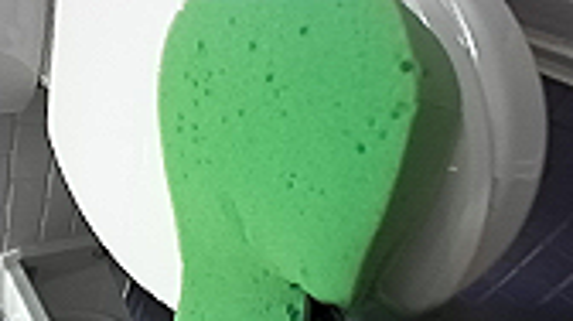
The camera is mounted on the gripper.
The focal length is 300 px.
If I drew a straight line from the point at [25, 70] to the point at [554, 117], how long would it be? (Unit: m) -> About 0.807 m.
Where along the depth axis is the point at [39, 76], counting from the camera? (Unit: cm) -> About 46.7 cm.
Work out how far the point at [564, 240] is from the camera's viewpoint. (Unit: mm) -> About 453 mm.
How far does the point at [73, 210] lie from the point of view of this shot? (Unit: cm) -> About 87.3 cm.
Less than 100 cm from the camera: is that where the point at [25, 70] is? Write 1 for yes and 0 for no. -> 1
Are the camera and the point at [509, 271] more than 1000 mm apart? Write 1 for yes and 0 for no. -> 0
